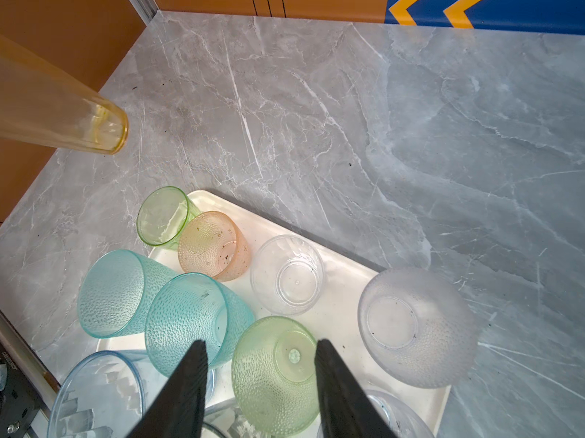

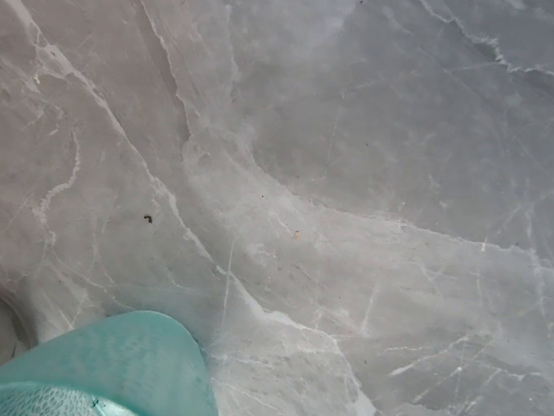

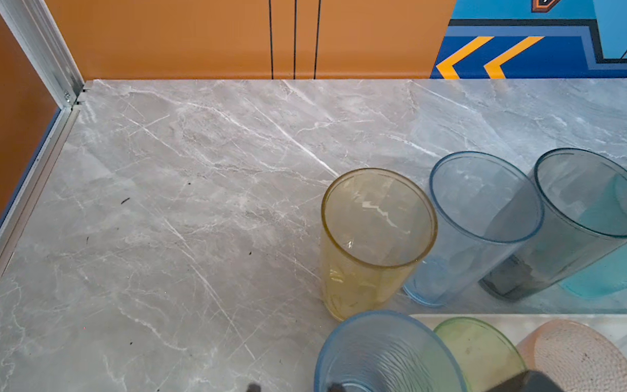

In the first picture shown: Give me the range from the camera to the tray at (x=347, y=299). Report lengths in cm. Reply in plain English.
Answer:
Depth: 29.9 cm.
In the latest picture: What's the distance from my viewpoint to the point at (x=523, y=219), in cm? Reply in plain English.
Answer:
Roughly 27.4 cm from the viewpoint.
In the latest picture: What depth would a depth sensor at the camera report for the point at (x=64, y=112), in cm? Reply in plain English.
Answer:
Roughly 54.7 cm from the viewpoint.
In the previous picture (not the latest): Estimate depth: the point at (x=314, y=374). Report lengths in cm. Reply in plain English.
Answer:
Its depth is about 19.6 cm.
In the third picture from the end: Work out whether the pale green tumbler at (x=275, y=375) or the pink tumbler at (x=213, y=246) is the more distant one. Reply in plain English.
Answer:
I'd go with the pink tumbler.
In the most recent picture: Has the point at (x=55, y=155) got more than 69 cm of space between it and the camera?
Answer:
no
